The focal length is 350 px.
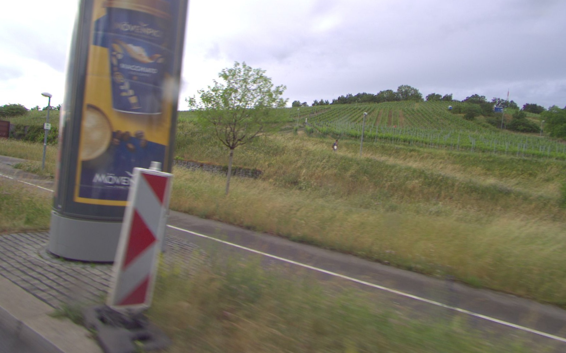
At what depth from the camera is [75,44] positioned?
4041 millimetres

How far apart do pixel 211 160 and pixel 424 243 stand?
22.1 metres

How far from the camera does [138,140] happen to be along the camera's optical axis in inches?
166

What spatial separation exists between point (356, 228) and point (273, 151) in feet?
61.1

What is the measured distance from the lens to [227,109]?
1178 cm

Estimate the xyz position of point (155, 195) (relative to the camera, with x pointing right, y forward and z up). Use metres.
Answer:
(-1.00, 2.70, -0.14)

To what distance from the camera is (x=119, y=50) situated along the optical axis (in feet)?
13.3

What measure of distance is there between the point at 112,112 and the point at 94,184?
0.84 metres

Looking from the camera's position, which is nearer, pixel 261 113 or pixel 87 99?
pixel 87 99

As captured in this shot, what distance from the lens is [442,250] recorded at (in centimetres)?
836

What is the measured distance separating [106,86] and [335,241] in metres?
6.52

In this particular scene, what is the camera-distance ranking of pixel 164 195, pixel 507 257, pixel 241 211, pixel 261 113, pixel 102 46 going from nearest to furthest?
1. pixel 164 195
2. pixel 102 46
3. pixel 507 257
4. pixel 241 211
5. pixel 261 113

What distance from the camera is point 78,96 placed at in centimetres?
408

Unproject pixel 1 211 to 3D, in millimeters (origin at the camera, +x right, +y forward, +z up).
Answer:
(-4795, 5855, -572)

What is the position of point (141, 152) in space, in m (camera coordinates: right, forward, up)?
(-1.74, 4.26, 0.29)

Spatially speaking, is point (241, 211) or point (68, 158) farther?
point (241, 211)

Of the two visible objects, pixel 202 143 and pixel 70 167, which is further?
pixel 202 143

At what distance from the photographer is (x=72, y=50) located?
4159 millimetres

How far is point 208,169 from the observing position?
85.3 feet

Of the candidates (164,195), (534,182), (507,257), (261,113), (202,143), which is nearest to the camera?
(164,195)

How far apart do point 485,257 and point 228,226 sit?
6549 millimetres

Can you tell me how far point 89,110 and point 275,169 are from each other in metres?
20.0

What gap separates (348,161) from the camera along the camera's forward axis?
25.3m
